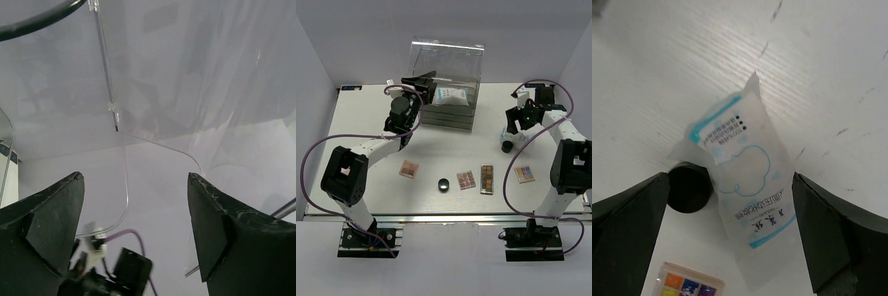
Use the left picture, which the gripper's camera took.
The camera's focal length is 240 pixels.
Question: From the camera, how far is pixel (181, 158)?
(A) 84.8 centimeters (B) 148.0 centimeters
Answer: (A) 84.8 centimeters

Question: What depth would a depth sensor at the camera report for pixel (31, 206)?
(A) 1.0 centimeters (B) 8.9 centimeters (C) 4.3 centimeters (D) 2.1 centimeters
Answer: (B) 8.9 centimeters

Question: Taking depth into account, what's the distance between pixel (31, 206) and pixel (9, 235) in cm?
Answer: 2.2 centimeters

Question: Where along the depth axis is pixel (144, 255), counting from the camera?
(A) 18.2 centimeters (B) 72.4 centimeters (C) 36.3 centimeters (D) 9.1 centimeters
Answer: (B) 72.4 centimeters

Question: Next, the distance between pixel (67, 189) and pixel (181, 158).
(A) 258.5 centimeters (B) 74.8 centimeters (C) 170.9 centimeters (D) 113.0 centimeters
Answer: (B) 74.8 centimeters

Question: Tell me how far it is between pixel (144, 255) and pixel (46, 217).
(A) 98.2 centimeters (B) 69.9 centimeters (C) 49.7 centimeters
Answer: (B) 69.9 centimeters

